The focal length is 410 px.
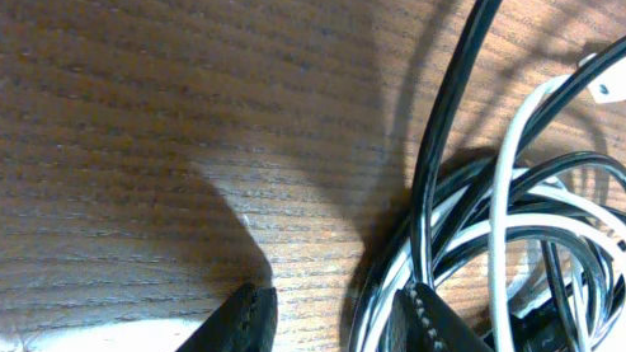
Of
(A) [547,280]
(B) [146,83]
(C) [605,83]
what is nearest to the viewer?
(B) [146,83]

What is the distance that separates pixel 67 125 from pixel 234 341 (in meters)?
0.044

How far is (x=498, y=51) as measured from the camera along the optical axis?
3.86 inches

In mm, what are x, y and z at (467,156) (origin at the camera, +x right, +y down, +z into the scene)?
(42, -5, 110)

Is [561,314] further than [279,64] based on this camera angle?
Yes

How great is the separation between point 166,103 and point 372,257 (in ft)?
0.218

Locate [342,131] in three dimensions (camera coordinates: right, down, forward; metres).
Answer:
(0.006, -0.010, 0.089)

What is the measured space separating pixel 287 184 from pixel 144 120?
0.103 ft

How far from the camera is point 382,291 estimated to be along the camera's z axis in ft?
0.350

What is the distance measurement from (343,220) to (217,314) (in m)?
0.037

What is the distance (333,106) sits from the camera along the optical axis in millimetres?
85

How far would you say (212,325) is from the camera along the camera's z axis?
0.240 feet

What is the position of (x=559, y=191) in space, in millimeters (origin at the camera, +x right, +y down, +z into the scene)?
(72, 4, 117)

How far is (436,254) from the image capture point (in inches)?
4.11

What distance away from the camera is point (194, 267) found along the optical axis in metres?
0.087

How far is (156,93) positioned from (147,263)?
0.112ft

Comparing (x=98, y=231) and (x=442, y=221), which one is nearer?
(x=98, y=231)

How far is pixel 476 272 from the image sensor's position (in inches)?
5.22

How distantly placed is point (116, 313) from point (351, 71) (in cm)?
6.7

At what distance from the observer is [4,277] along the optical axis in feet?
0.236

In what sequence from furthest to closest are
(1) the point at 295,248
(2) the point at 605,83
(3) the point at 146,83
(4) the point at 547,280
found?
(4) the point at 547,280
(2) the point at 605,83
(1) the point at 295,248
(3) the point at 146,83

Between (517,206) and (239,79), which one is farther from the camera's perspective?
(517,206)

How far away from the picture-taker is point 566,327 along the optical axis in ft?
0.447
